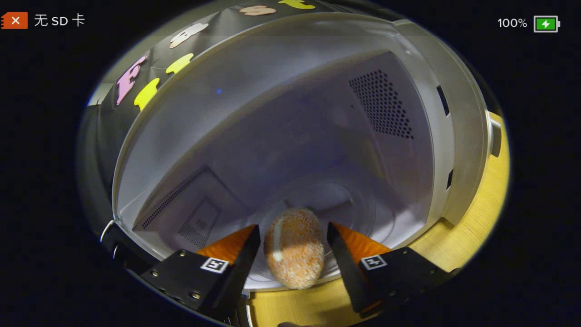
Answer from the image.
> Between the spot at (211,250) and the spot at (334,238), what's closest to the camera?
the spot at (211,250)
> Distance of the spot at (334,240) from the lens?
12.2 cm
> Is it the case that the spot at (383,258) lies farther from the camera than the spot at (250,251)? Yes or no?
no
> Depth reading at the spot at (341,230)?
12.2 cm
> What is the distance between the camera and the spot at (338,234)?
11.7 cm
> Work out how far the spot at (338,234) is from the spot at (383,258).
5.9 cm
